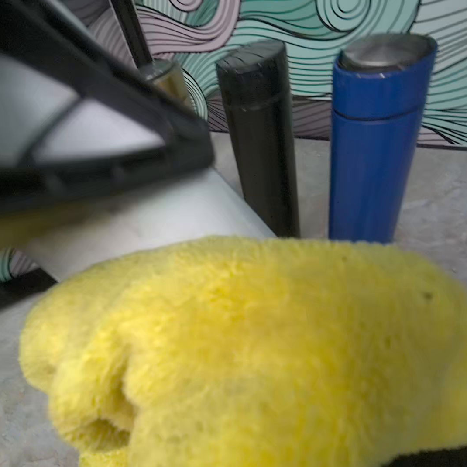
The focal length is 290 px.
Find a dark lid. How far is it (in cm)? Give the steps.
Location: (252, 71)
Edge pixels: (218, 77), (288, 67)
Size in pixels = sqrt((288 - 218)^2 + (77 - 67)^2) = 71 px
Actual size ≈ 5.9 cm
Depth = focal length * actual size / size in pixels = 290 * 5.9 / 71 = 24.1 cm
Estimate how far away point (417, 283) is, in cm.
6.1
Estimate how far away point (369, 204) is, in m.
0.25
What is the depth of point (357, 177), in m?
0.24
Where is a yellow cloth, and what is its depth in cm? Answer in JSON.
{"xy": [241, 369], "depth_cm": 5.0}
